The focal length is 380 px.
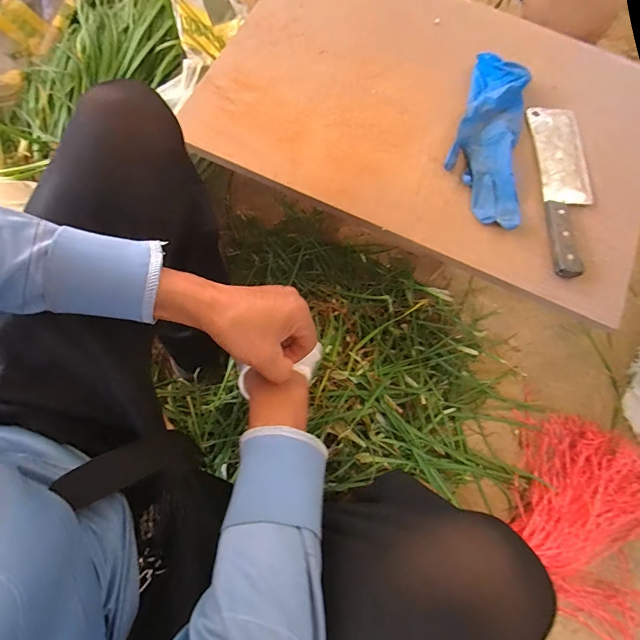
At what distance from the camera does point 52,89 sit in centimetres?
56.9

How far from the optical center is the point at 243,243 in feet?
2.548

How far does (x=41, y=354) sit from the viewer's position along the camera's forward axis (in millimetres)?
333

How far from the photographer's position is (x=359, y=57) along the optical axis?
53.8cm

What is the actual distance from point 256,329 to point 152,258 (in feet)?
0.318

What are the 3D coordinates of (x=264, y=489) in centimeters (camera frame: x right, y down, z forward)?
(-4.0, 12.3, 27.7)

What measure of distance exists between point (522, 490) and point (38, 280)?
0.764m

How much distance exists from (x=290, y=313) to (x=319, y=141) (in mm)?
283

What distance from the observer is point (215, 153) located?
0.476 m

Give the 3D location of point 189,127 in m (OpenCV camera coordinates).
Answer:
(-0.160, -0.237, 0.470)

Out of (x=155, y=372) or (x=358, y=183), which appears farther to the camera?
(x=155, y=372)

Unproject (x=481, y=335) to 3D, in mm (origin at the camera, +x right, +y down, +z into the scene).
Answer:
(318, 30, 753)

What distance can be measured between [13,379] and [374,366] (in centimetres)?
44.0

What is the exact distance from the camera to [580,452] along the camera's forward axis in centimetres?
68.8

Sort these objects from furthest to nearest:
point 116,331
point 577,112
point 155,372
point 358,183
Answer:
point 155,372 > point 577,112 > point 358,183 > point 116,331

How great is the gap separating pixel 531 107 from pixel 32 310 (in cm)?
62.7

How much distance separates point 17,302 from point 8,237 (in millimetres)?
50

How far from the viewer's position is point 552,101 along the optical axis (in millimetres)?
536

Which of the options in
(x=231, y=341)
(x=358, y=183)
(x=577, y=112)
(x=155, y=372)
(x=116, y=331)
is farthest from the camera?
(x=155, y=372)

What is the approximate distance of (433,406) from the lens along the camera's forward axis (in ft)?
2.191

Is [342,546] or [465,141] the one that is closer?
[342,546]

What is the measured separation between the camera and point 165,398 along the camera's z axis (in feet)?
2.265
